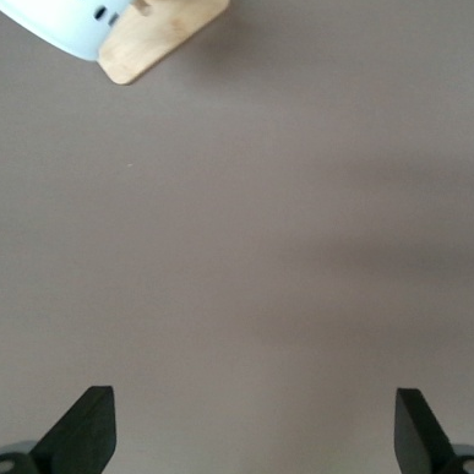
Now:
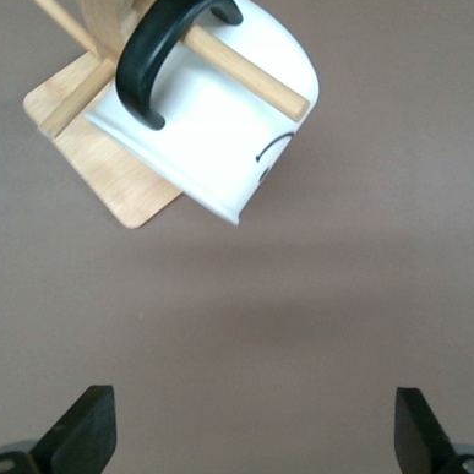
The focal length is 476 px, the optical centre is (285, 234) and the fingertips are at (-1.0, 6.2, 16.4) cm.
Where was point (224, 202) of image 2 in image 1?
[58, 38]
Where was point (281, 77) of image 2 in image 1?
out of view
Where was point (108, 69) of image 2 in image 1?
out of view
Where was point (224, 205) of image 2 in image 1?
[59, 40]
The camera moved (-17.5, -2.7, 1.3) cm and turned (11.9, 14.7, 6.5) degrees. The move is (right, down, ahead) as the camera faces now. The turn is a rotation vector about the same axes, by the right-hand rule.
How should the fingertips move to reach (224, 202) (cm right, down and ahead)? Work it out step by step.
In image 1: (58, 38)
Lens distortion: small
Without the rotation = (58, 38) rotated by (-11.9, -14.7, -6.5) degrees = (-115, 159)
Disparity in x = -115 - 224 = -339 px
Pixels from centre = -115 - 285 = -400 px
Depth = (focal length · move right - pixels from centre · move ahead) / disparity = (476 · (-17.5) - (-400) · 1.3) / (-339) = (-8330 - (-520)) / (-339) = -7810 / (-339) = 23.0 cm
Right of the camera = (x - centre x) · depth / focal length = (224 - 285) · 23.0 / 476 = -2.9 cm
Down from the camera = (y - centre y) · depth / focal length = (202 - 234) · 23.0 / 476 = -1.5 cm
Offset = (right, down, depth) - fingertips = (-2.9, -1.5, 23.0) - (-1.0, 6.2, 16.4) = (-1.9, -7.7, 6.6) cm
Would the fingertips close on that exact spot? no
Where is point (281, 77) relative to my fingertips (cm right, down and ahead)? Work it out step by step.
In image 1: out of view, so can't triangulate
Depth ≈ 21.4 cm
Right of the camera = (x - centre x) · depth / focal length = (281 - 285) · 21.4 / 476 = -0.2 cm
Down from the camera = (y - centre y) · depth / focal length = (77 - 234) · 21.4 / 476 = -7.1 cm
Offset = (right, down, depth) - fingertips = (-0.2, -7.1, 21.4) - (-1.0, 6.2, 16.4) = (0.8, -13.3, 5.0) cm
Would the fingertips close on that exact spot? no
